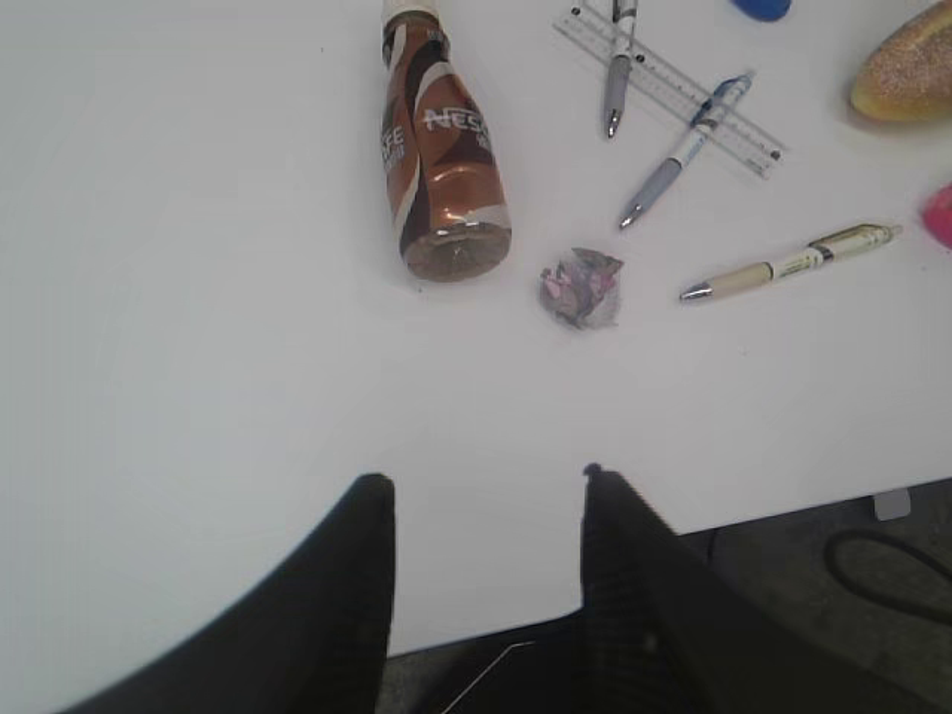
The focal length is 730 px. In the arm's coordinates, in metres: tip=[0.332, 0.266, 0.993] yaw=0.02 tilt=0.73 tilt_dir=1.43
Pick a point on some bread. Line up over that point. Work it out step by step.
Bread: at (903, 82)
Where the gripper would land: (410, 572)
Error right in the picture ≈ 0.271 m
Error up in the picture ≈ 0.275 m
Picture right, in the arm's axes = (cos(yaw), sin(yaw)) = (cos(0.02), sin(0.02)) = (1.000, 0.020)
Picture up, in the arm's axes = (-sin(yaw), cos(yaw)) = (-0.020, 1.000)
Move = error right * picture right + error up * picture up = 0.271 * (1.000, 0.020) + 0.275 * (-0.020, 1.000) = (0.266, 0.280) m
Goal = tip + move = (0.332, 0.266) + (0.266, 0.280) = (0.598, 0.546) m
Distance to move = sqrt(0.266^2 + 0.280^2) = 0.386 m
Lined up before moving (within 0.02 m)? 0.386 >= 0.02, so no
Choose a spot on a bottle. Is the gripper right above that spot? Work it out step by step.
Bottle: at (444, 186)
Where the gripper would land: (410, 572)
Error right in the picture ≈ 0.004 m
Error up in the picture ≈ 0.172 m
Picture right, in the arm's axes = (cos(yaw), sin(yaw)) = (cos(0.02), sin(0.02)) = (1.000, 0.020)
Picture up, in the arm's axes = (-sin(yaw), cos(yaw)) = (-0.020, 1.000)
Move = error right * picture right + error up * picture up = 0.004 * (1.000, 0.020) + 0.172 * (-0.020, 1.000) = (0.001, 0.172) m
Goal = tip + move = (0.332, 0.266) + (0.001, 0.172) = (0.333, 0.438) m
Distance to move = sqrt(0.001^2 + 0.172^2) = 0.172 m
Lined up (within 0.02 m)? 0.172 >= 0.02, so no
